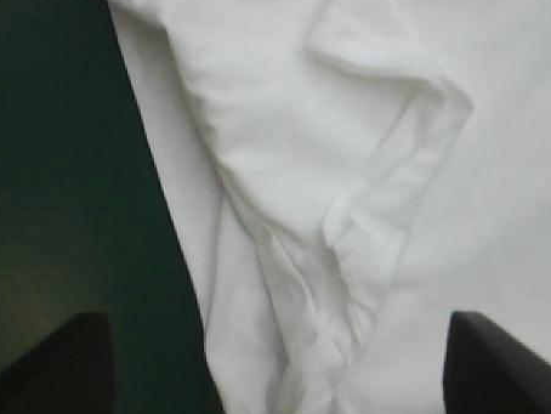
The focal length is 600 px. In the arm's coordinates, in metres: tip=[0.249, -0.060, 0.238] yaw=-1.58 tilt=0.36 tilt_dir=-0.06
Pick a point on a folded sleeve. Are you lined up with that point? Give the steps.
Folded sleeve: at (380, 213)
Where the gripper would land: (275, 262)
Error right in the picture: about 0.052 m
Error up in the picture: about 0.022 m
Picture right, in the arm's axes = (cos(yaw), sin(yaw)) = (cos(-1.58), sin(-1.58)) = (-0.009, -1.000)
Picture up, in the arm's axes = (-sin(yaw), cos(yaw)) = (1.000, -0.009)
Move = error right * picture right + error up * picture up = 0.052 * (-0.009, -1.000) + 0.022 * (1.000, -0.009) = (0.022, -0.052) m
Goal = tip + move = (0.249, -0.060) + (0.022, -0.052) = (0.271, -0.112) m
Length of the move = sqrt(0.022^2 + (-0.052)^2) = 0.056 m
Lined up (within 0.02 m)? 0.056 >= 0.02, so no
